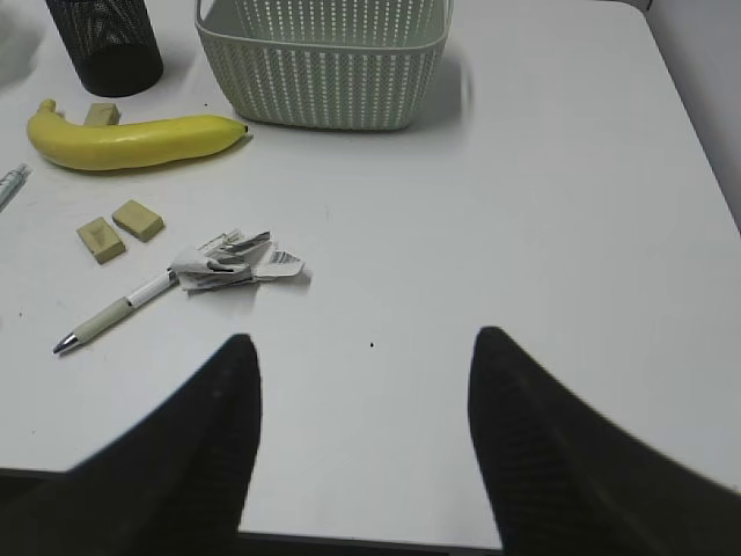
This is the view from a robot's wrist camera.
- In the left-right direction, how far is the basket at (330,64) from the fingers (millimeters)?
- Left 22mm.
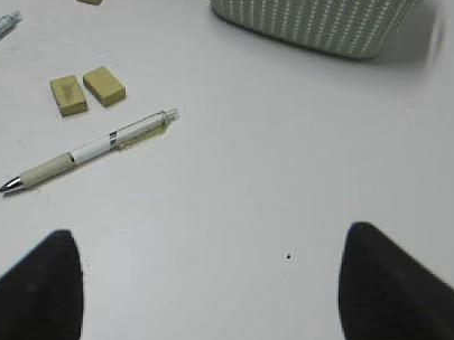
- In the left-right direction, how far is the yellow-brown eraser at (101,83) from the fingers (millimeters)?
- Left 87mm.
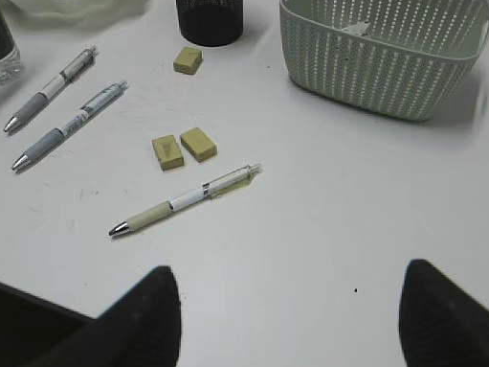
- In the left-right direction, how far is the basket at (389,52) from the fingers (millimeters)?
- Right 97mm.
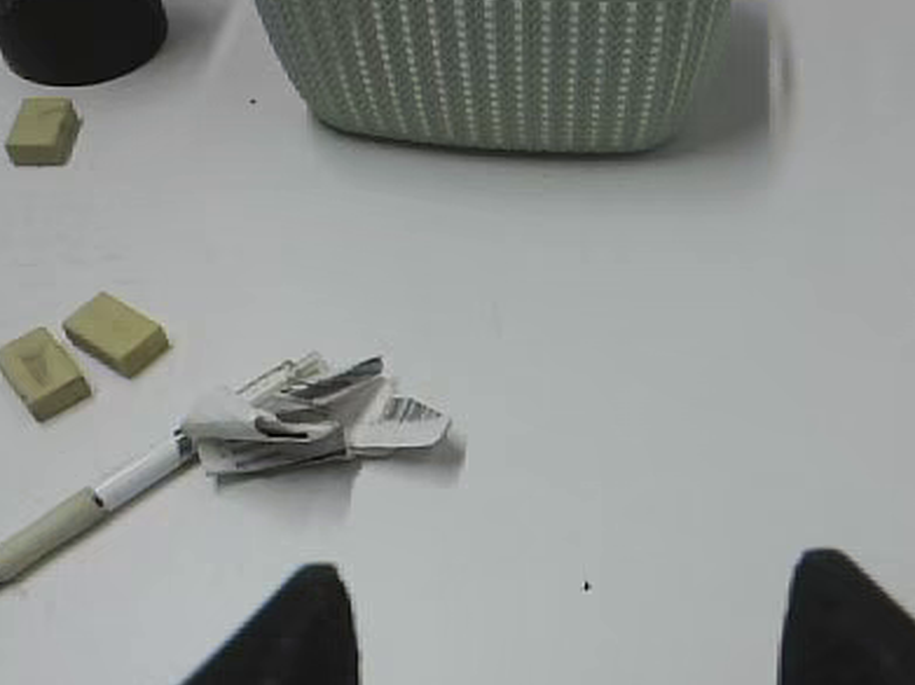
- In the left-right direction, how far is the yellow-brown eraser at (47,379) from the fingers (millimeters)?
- Left 185mm.
